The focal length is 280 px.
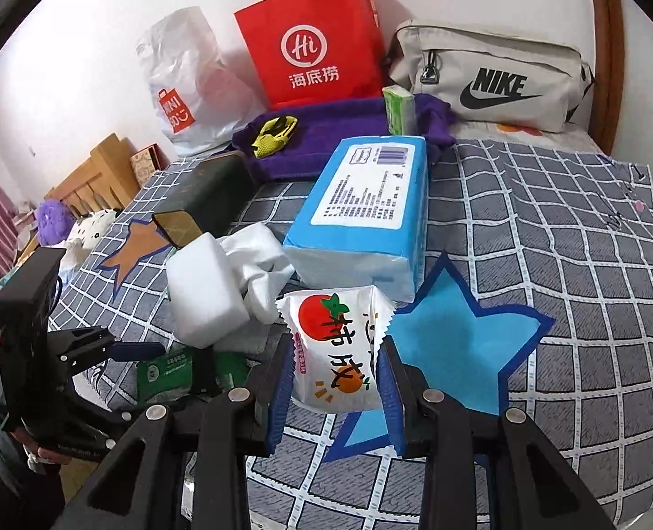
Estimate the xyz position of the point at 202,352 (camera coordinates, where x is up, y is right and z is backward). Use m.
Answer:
(-0.068, -0.097, -0.196)

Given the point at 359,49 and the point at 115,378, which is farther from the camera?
the point at 359,49

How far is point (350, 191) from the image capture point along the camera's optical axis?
0.207m

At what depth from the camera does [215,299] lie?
182 mm

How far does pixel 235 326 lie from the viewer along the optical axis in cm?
18.6

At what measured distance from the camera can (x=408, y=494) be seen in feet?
0.363

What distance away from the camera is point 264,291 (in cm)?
19.9

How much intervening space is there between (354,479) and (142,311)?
0.273 meters

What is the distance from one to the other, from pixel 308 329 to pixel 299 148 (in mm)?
362

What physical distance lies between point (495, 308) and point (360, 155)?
0.171 meters

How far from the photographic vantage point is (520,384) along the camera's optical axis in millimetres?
129

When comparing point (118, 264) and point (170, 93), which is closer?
point (118, 264)

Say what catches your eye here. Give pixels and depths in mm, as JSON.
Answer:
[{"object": "dark green tin", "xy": [208, 194], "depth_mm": 283}, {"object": "blue tissue pack", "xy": [366, 203], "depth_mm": 194}, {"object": "white snack packet", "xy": [336, 352], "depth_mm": 114}, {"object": "purple towel", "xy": [331, 126], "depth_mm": 445}, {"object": "foam block", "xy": [205, 289], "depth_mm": 186}, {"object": "small green pack", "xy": [399, 102], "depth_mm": 303}]

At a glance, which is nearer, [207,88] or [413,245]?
[413,245]

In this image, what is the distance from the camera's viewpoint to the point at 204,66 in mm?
389

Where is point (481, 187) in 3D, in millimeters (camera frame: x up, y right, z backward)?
(82, 160, -250)

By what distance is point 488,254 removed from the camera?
0.201m

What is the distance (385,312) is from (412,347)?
68 mm
